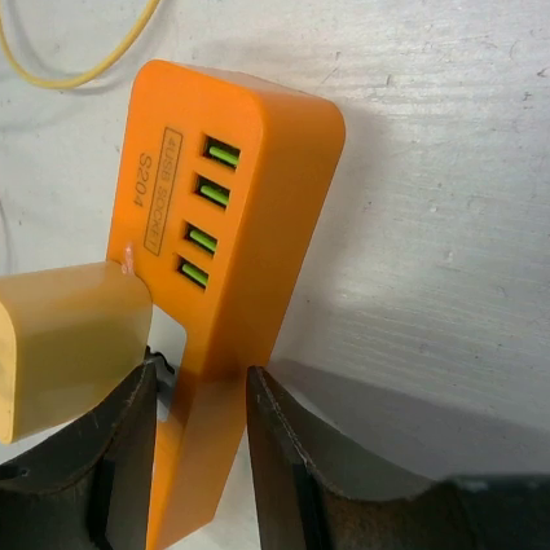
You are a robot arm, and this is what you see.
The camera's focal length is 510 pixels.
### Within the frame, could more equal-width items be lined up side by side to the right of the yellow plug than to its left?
yes

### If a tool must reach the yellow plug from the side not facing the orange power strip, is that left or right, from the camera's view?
left

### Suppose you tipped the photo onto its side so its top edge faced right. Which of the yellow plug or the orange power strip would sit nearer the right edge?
the orange power strip

